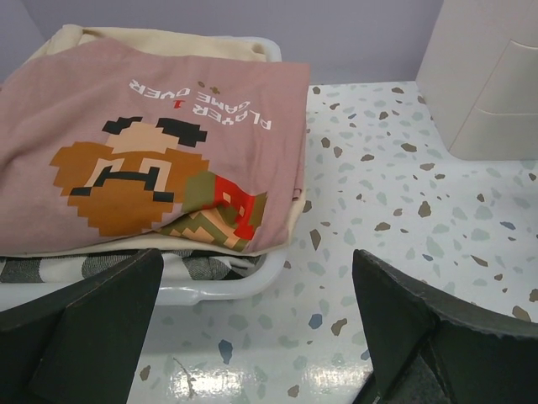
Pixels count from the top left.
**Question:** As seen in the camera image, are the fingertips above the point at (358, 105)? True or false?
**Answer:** false

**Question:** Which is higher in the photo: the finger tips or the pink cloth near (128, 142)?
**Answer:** the pink cloth near (128, 142)

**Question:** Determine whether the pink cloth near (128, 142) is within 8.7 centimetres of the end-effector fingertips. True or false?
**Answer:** false

